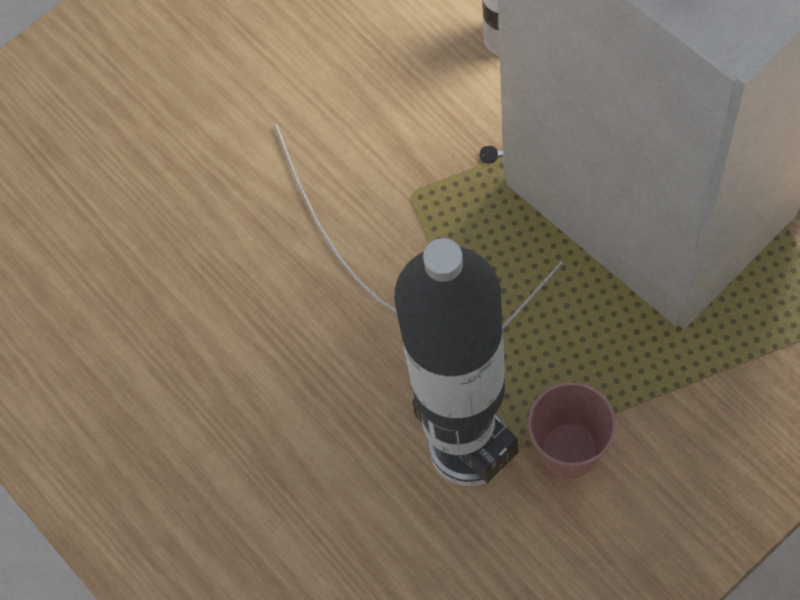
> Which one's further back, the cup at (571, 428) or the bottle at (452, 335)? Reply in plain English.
Depth comparison of the cup at (571, 428) and the bottle at (452, 335): the farther is the cup.
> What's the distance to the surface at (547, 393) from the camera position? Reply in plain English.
The depth of the surface at (547, 393) is 1.6 meters.
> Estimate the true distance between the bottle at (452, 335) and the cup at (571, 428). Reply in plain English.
The bottle at (452, 335) and the cup at (571, 428) sit about 0.4 meters from each other.
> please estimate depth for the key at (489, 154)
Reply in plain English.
From the lens, the key at (489, 154) is about 1.8 meters away.
